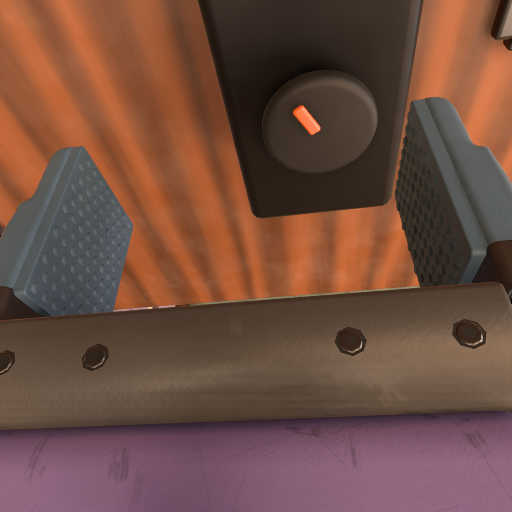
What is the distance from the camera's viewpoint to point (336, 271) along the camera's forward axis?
504 millimetres

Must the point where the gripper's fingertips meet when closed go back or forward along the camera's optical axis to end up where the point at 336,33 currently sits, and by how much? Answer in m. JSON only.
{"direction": "forward", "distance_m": 0.053}

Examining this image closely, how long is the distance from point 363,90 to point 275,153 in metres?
0.053

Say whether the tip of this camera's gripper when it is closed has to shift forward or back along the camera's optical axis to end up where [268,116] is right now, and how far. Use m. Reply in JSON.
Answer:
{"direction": "forward", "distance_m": 0.064}

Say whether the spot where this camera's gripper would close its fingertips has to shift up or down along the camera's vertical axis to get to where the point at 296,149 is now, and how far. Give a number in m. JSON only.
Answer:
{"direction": "up", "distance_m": 0.029}

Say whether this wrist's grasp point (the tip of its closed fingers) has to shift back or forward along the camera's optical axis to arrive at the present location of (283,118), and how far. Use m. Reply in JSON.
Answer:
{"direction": "forward", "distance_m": 0.064}

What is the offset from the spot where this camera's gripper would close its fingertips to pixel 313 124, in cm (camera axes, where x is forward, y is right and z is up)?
(6.2, 3.0, 3.6)

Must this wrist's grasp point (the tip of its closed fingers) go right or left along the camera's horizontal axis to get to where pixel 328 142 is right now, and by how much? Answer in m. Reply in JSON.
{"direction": "right", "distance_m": 0.039}

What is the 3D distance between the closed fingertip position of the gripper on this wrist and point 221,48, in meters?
0.093

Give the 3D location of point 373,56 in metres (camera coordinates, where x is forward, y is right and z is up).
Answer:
(0.190, 0.056, 0.096)

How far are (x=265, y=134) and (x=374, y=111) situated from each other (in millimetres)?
54

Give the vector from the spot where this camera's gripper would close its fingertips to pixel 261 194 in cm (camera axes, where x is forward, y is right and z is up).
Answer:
(13.7, 0.6, 1.4)

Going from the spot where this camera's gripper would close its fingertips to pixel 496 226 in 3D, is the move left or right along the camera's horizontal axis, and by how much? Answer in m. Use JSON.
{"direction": "right", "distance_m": 0.049}

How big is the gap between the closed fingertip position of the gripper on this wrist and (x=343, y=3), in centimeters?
10.1

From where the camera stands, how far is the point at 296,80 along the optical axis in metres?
0.181

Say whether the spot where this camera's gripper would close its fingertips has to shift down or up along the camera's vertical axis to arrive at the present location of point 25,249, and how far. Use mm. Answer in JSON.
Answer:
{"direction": "down", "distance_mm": 26}

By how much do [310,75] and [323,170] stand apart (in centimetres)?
5.4

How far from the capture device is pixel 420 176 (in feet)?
0.345

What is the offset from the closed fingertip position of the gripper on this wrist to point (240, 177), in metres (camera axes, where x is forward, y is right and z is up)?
(0.246, -0.013, 0.047)

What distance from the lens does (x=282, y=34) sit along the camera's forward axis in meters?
0.182
